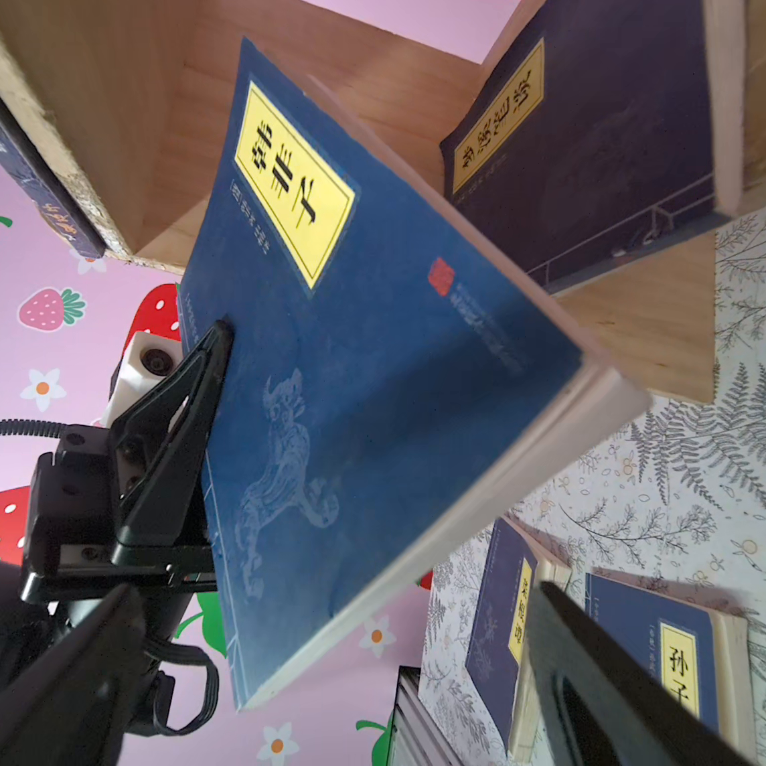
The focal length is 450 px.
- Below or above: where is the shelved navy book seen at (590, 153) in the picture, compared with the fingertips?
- above
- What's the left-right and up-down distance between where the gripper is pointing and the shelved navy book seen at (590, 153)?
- 9.5 centimeters right; 7.6 centimeters up
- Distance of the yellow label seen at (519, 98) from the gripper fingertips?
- 23.7 centimeters
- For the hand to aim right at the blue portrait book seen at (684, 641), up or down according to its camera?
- down
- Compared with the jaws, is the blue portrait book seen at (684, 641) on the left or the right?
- right
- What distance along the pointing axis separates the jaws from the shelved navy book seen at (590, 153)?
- 12.1 centimeters
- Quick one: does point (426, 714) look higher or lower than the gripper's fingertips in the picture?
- lower
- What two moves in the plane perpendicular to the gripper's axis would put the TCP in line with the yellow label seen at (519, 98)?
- 9.1 centimeters right; 9.5 centimeters up
